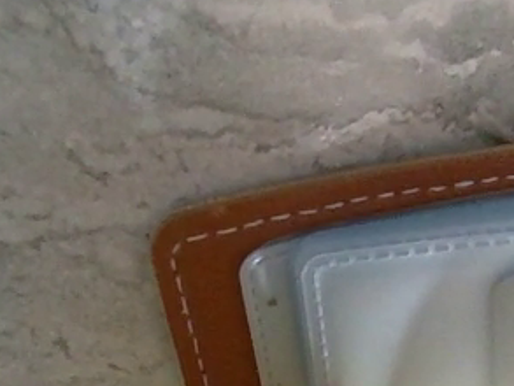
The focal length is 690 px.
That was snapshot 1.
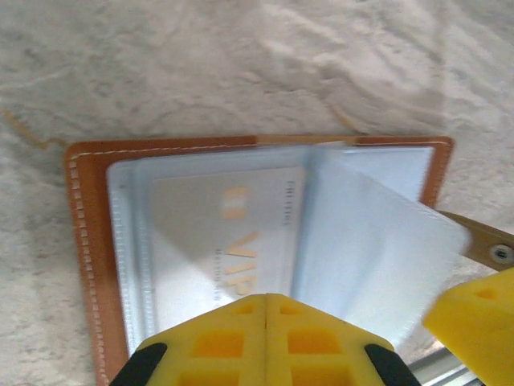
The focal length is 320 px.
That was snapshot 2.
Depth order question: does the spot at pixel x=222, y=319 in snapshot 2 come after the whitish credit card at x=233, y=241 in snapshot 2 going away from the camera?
No
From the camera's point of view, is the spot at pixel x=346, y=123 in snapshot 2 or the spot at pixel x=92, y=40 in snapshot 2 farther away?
The spot at pixel x=346, y=123 in snapshot 2
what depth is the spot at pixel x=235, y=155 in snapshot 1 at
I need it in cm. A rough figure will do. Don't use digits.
Seven centimetres
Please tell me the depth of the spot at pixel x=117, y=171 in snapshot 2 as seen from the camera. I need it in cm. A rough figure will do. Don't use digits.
Nine centimetres
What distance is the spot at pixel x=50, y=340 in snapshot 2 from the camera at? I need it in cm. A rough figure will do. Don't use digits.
Eleven centimetres
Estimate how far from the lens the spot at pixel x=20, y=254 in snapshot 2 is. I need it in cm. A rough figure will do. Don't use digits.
Nine centimetres
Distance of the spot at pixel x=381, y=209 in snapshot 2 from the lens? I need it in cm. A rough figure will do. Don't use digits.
Eleven centimetres
